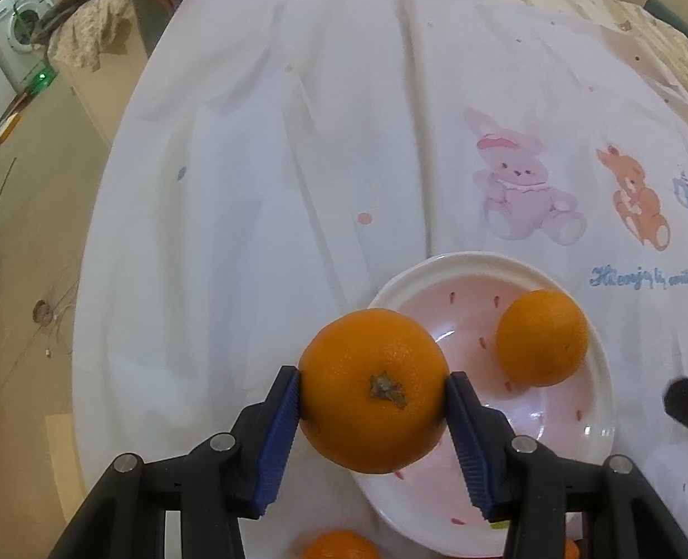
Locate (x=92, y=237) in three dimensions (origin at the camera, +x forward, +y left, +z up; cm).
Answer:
(22.5, 20.7, 3.6)

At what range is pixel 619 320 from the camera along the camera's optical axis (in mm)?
217

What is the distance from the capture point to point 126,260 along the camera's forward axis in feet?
0.68

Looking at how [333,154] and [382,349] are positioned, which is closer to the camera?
[382,349]

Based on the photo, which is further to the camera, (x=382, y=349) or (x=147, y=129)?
(x=147, y=129)

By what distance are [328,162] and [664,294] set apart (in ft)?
1.14

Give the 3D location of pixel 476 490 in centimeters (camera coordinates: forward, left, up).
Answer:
(6.6, -3.1, -5.1)

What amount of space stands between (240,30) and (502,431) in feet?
1.23

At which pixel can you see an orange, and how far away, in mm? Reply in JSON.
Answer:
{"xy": [373, 391], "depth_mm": 99}

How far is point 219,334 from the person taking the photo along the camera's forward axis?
18.6cm

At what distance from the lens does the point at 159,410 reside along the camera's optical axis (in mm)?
163

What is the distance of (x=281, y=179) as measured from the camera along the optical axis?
0.809 feet

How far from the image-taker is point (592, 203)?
0.873 feet

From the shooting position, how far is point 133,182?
227 millimetres

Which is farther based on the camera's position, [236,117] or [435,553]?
[236,117]

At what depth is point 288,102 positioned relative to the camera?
27.9cm

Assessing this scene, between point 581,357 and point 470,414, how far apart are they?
145 millimetres

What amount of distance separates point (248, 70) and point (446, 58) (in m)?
0.23
